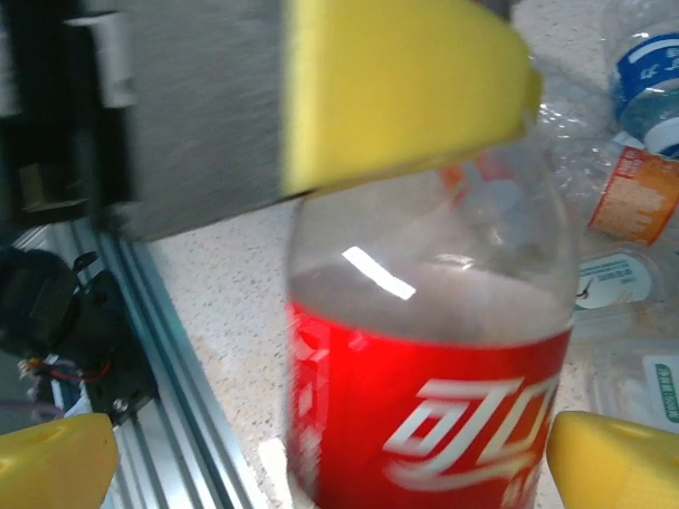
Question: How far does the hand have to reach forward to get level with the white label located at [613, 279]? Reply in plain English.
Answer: Something like 6.3 inches.

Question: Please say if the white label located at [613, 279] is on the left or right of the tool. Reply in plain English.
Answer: Right!

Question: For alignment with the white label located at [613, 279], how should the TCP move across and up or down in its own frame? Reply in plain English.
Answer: Shift 6.7 inches right and 1.8 inches down.

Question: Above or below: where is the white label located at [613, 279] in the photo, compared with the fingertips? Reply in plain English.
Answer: The white label located at [613, 279] appears above the fingertips in the photo.

